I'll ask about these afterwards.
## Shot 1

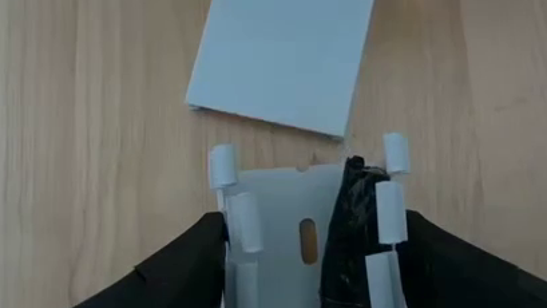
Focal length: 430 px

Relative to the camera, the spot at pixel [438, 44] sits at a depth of 13 centimeters.
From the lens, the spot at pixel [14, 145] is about 14 centimeters away.
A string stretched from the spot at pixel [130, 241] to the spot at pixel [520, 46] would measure 13 centimeters.
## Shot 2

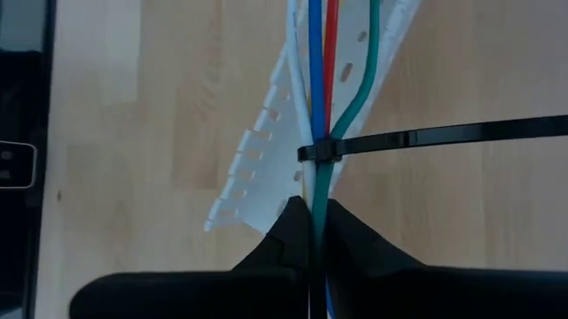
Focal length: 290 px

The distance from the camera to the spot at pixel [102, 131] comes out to 27 centimeters.
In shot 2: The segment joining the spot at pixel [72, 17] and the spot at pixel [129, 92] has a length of 13 centimeters.
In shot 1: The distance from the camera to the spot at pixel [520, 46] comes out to 13 centimeters.
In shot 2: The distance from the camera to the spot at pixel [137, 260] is 25 centimeters.
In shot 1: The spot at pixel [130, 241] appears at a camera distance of 13 centimeters.
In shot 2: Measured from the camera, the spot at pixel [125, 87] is 27 centimeters away.
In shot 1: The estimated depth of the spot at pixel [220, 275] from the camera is 9 centimeters.
